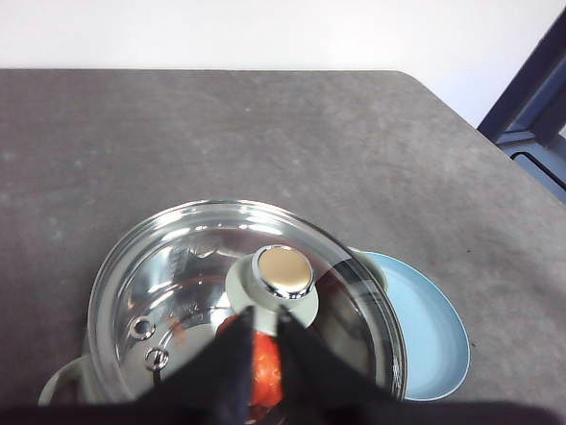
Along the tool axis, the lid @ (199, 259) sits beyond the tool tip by 24.0 cm.
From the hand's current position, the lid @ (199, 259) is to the left.
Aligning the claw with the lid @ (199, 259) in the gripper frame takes 5.9 cm left and 8.7 cm down.
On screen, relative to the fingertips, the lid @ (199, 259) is higher.
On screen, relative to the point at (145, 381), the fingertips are higher.
